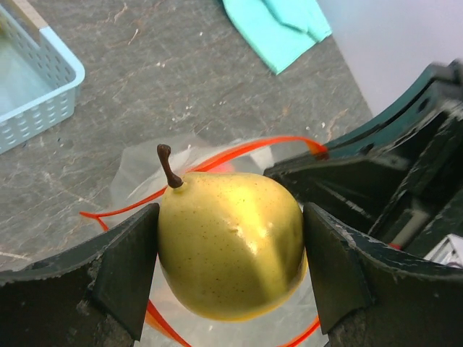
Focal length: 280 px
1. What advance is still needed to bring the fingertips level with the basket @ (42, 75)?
It's 22 cm.
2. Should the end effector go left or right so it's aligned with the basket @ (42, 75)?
From what I can see, left.
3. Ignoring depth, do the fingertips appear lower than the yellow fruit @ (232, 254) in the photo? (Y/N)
N.
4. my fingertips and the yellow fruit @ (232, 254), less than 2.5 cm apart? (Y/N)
N
